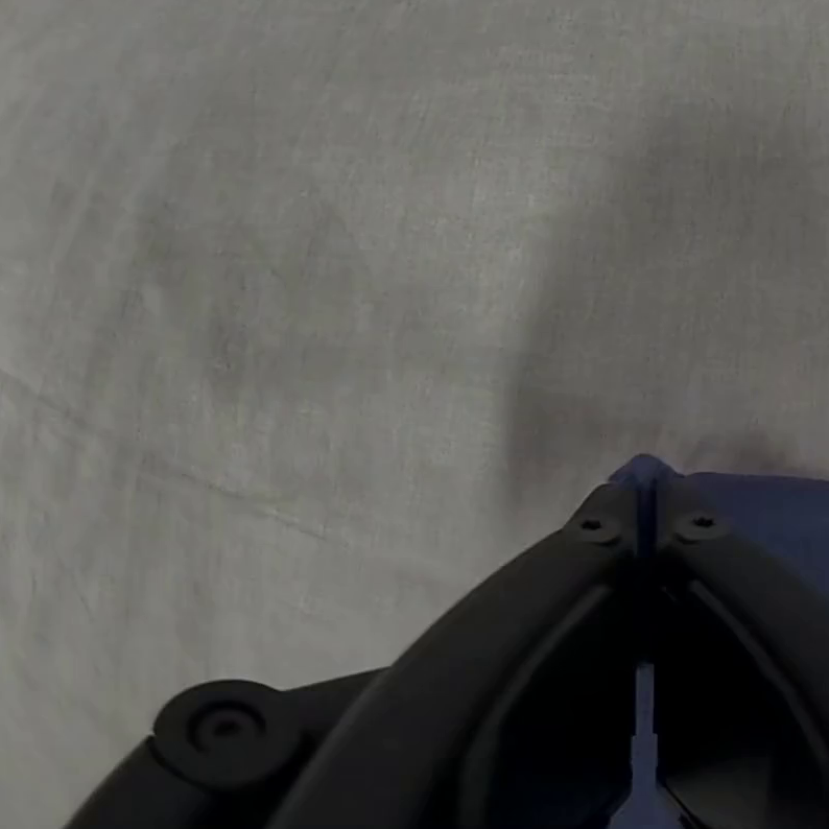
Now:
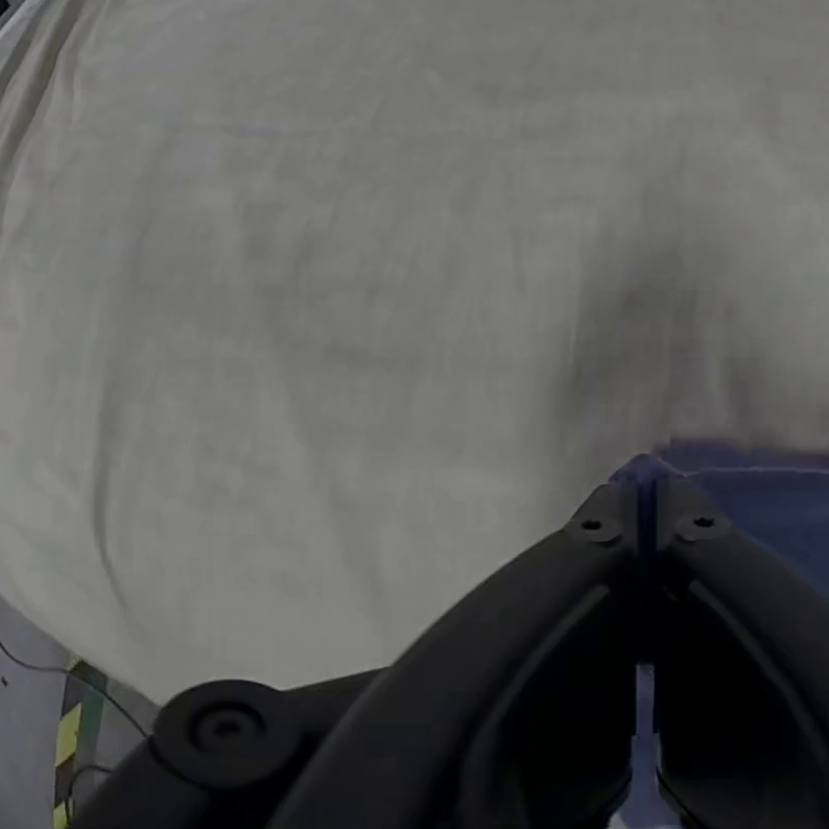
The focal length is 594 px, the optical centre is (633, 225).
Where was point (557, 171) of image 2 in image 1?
[332, 595]
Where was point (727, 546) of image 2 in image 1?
on the gripper
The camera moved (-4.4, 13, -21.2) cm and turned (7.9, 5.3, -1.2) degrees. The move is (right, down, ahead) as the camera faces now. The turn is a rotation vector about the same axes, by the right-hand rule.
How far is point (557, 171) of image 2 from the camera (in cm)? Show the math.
In image 1: (332, 595)
Lens distortion: too large to triangulate
Estimated depth ≈ 30.5 cm
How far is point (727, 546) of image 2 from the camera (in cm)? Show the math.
In image 1: it moves with the camera, so can't triangulate
Estimated depth ≈ 8.2 cm
